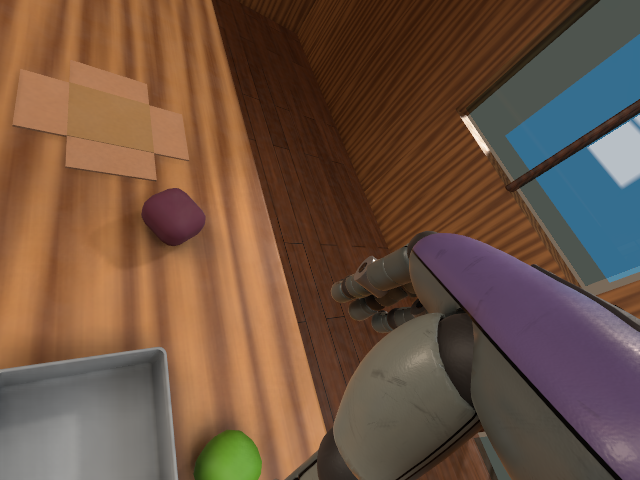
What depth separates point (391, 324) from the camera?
0.193 meters

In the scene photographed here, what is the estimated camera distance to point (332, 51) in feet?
9.711

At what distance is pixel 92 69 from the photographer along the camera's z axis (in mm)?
489

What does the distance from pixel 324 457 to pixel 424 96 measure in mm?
2436

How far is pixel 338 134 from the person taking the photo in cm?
281.4

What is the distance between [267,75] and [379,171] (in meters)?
1.189

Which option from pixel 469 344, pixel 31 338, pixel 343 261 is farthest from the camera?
pixel 343 261

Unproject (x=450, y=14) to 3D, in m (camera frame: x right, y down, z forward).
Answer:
(0.823, -1.423, 2.076)

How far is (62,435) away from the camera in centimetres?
27.5

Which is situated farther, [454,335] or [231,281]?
[231,281]

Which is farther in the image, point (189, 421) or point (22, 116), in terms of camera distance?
point (22, 116)

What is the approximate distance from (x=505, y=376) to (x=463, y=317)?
0.020 m

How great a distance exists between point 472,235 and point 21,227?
1.959m

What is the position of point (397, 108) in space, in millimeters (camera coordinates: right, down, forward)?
(556, -944, 2362)

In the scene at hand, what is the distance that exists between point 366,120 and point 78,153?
2.429m

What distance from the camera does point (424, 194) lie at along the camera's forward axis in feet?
7.068

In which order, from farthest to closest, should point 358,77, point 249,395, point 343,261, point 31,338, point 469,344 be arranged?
1. point 358,77
2. point 343,261
3. point 249,395
4. point 31,338
5. point 469,344

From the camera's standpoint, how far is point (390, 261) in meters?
0.143

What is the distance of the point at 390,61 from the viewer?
7.985ft

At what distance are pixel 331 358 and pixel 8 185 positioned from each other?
1439 millimetres

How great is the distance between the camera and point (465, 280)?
0.086 metres

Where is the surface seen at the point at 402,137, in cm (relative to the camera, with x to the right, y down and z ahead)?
(58.0, -72.1, 231.4)

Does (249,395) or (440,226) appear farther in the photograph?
(440,226)
